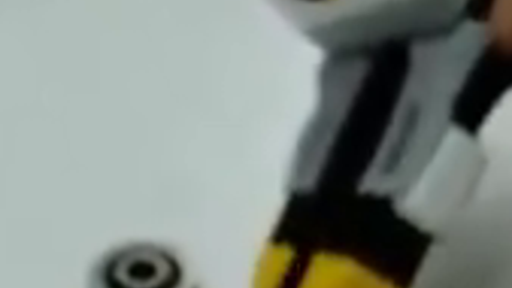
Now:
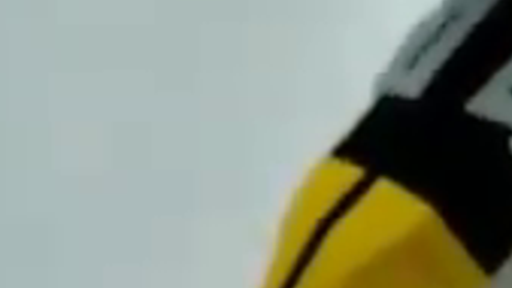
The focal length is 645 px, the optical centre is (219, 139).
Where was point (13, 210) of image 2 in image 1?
[24, 171]
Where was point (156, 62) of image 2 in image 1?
[120, 91]
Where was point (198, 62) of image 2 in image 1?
[148, 92]
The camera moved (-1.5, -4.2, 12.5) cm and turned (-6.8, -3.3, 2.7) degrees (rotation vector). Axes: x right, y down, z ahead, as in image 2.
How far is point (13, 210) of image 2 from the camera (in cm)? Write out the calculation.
In image 1: (24, 171)
Lens distortion: too large to triangulate
Depth by eye ≈ 20.7 cm
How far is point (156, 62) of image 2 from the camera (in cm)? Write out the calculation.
In image 1: (120, 91)
Lens distortion: small
With the camera's turn undone = (120, 91) rotated by (6.8, 3.3, -2.7) degrees = (153, 18)
Shift in y = 18 - 62 = -44 px
Pixels from centre = 18 - 139 = -121 px
Depth = (focal length · move down - pixels from centre · move ahead) / shift = (645 · (-4.2) - (-121) · 12.5) / (-44) = (-2709 - (-1512.5)) / (-44) = -1196.5 / (-44) = 27.2 cm
